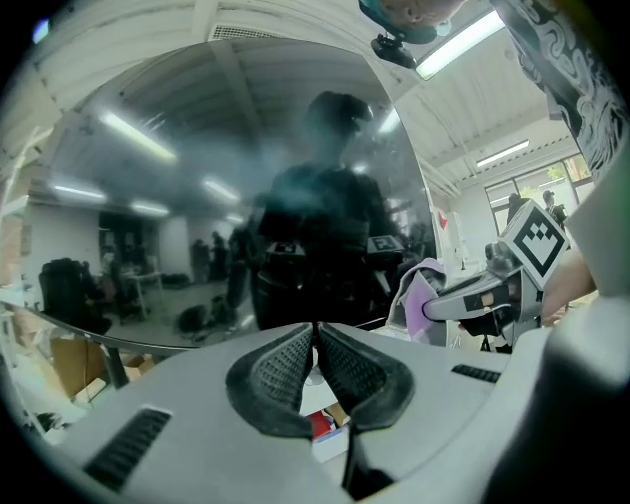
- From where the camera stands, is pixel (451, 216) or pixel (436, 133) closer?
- pixel (436, 133)
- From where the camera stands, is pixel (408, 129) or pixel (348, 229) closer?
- pixel (348, 229)
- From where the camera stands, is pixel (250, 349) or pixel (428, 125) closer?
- pixel (250, 349)
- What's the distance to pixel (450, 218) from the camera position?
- 9.3 ft
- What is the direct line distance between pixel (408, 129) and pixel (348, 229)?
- 9.2 ft
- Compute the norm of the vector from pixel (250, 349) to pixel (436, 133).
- 11.0 ft
